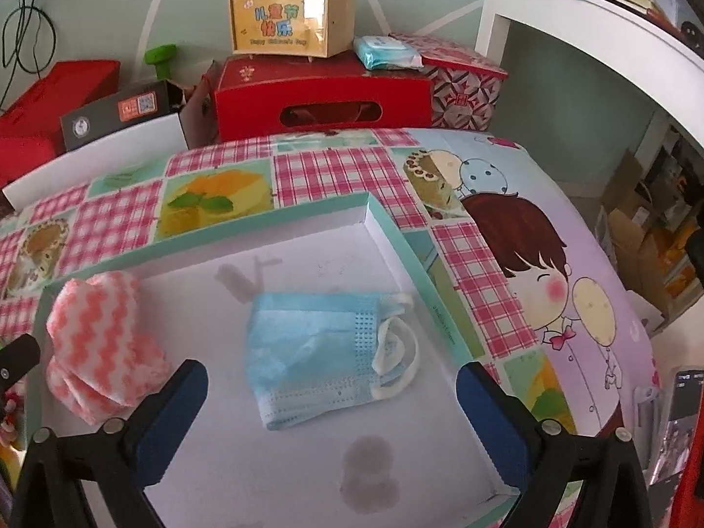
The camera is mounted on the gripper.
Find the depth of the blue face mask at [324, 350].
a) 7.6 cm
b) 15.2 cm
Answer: b) 15.2 cm
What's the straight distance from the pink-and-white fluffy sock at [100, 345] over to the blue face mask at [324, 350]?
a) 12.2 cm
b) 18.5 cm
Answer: a) 12.2 cm
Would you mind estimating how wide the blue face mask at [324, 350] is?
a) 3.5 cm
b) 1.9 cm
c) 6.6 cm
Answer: c) 6.6 cm
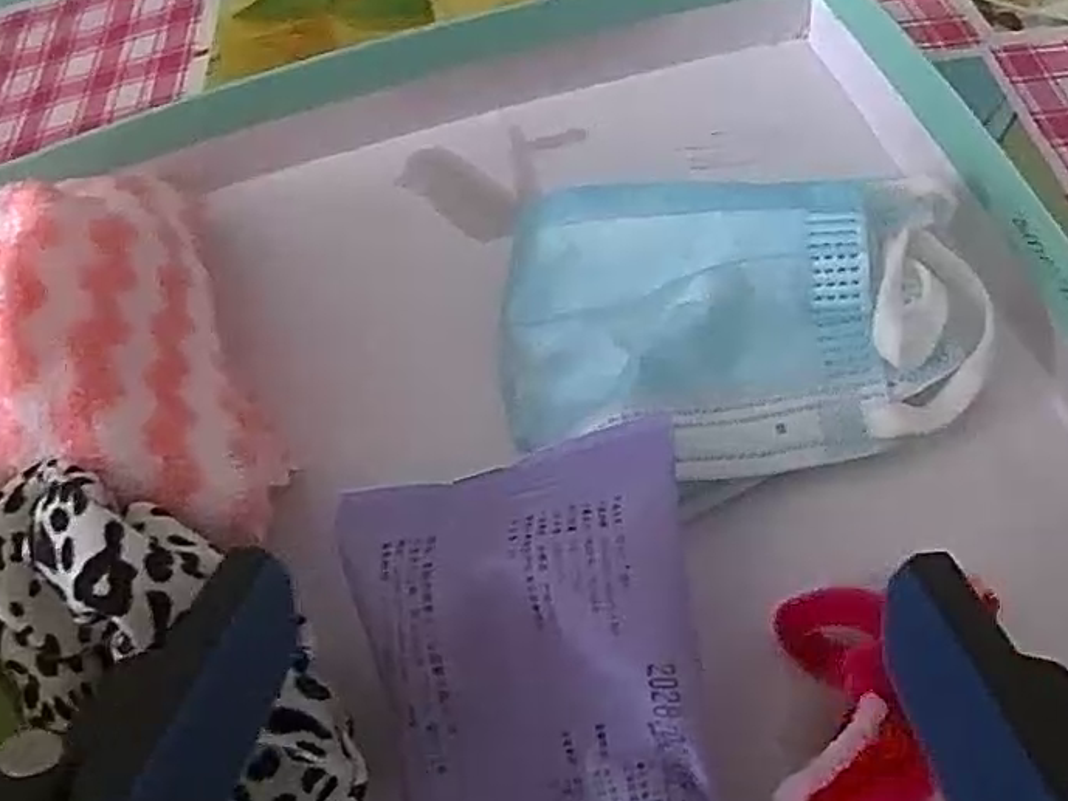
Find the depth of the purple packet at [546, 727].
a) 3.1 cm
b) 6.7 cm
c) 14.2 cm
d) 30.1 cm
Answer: c) 14.2 cm
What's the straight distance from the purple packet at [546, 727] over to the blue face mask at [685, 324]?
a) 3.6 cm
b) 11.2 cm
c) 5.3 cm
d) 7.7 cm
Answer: d) 7.7 cm
